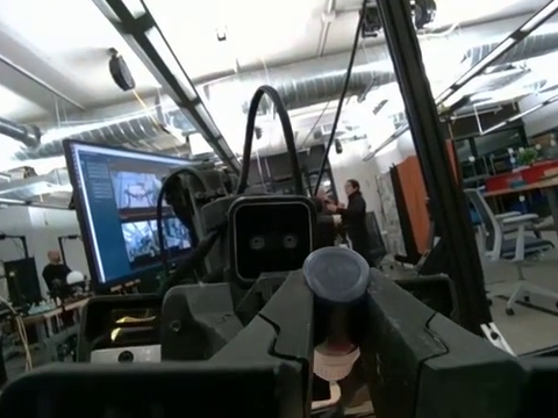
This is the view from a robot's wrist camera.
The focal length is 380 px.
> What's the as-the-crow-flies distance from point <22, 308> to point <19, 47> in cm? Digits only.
247
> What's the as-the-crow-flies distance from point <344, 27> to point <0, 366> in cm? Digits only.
474
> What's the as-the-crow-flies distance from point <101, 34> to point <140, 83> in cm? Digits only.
76
